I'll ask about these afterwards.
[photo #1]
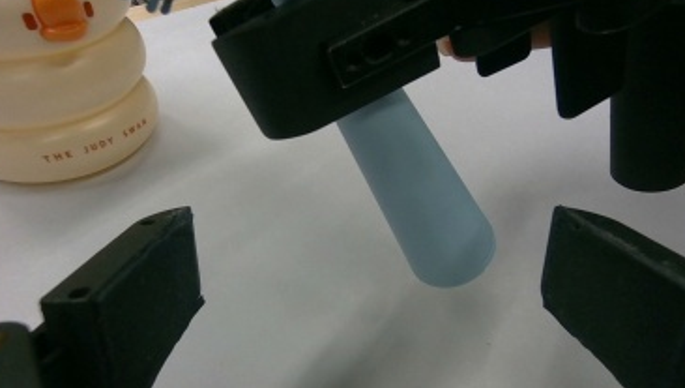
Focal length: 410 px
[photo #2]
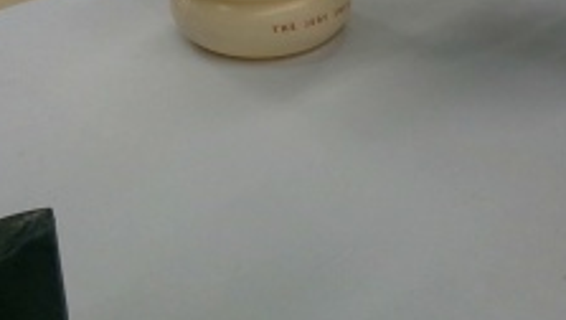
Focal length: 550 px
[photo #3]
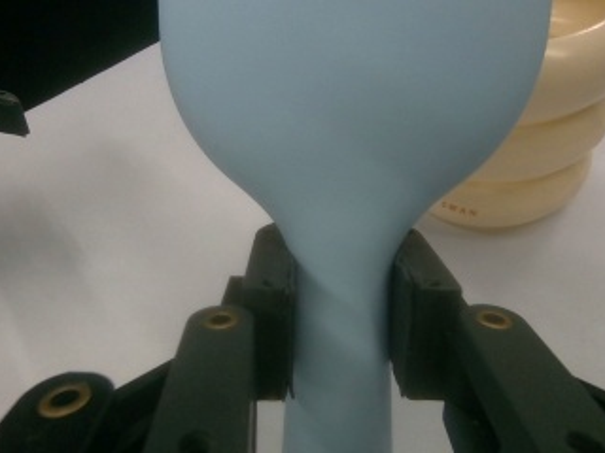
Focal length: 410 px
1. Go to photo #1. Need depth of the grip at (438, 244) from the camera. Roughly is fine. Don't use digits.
twelve centimetres
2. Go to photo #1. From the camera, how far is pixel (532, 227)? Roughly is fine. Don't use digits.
twenty-two centimetres
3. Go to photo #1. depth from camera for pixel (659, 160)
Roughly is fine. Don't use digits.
thirteen centimetres
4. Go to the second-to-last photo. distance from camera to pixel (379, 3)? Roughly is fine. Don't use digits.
thirty-six centimetres
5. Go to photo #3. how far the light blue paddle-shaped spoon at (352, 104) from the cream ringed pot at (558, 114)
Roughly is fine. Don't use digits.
thirteen centimetres
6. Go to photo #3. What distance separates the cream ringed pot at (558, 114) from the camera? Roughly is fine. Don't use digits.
sixteen centimetres
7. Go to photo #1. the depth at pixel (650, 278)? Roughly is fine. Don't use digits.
seven centimetres
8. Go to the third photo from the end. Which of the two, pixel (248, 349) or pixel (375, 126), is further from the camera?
pixel (248, 349)
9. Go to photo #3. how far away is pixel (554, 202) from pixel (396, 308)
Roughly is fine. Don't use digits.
sixteen centimetres
